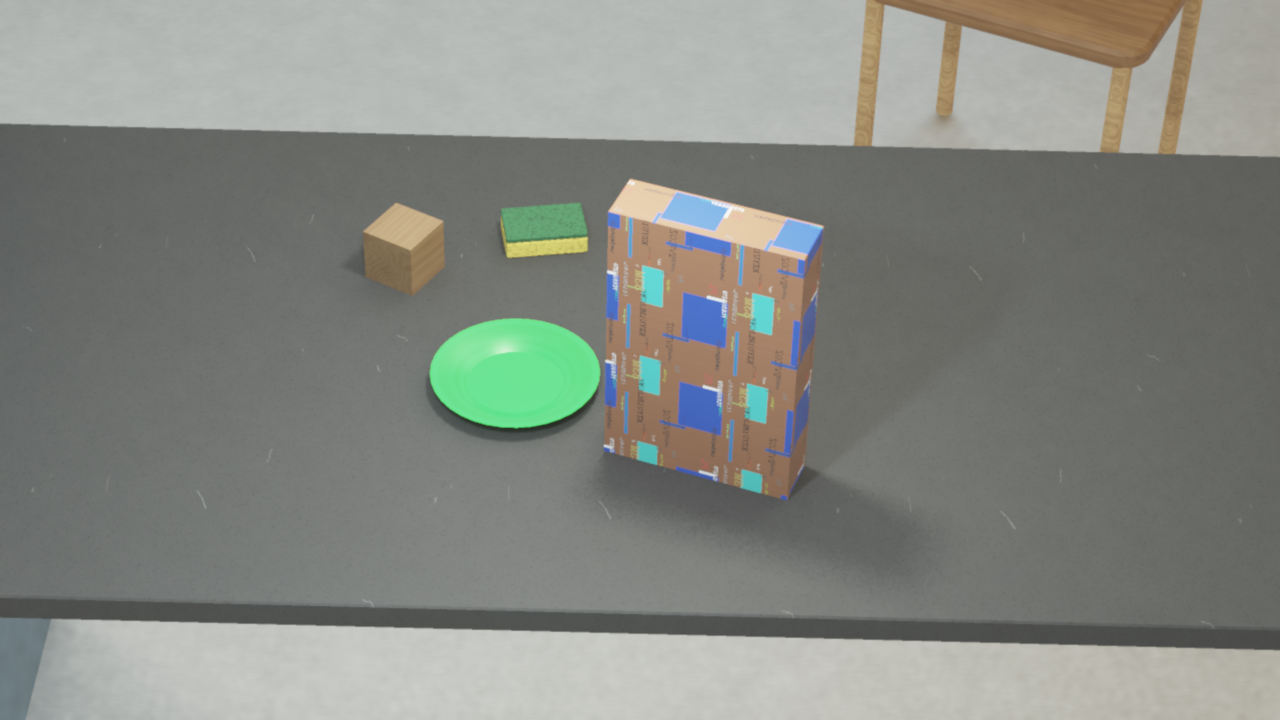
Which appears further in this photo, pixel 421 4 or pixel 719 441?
pixel 421 4

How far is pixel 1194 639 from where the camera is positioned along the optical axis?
8.348ft

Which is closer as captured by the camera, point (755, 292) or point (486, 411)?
point (755, 292)

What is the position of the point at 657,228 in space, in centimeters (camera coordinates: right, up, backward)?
(1.6, 12.1, -250.9)

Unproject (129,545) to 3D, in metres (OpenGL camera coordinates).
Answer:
(-0.483, -0.176, -2.587)

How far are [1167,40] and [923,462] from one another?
87.41 inches

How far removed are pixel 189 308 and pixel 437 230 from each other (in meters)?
0.27

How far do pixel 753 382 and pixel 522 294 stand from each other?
403mm

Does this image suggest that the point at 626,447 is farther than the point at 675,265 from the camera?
Yes

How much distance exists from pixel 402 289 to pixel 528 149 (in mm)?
293

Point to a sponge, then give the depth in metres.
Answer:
(544, 230), 2.940 metres

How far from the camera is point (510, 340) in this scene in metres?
2.82

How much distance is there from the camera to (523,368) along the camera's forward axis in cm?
279.5

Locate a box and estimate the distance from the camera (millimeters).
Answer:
[710,337], 2565 millimeters

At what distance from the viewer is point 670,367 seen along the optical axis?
2606mm

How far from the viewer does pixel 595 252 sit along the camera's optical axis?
2.96m

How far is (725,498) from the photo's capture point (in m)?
2.66

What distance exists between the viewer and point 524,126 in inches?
176.59

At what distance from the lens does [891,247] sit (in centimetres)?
297.4
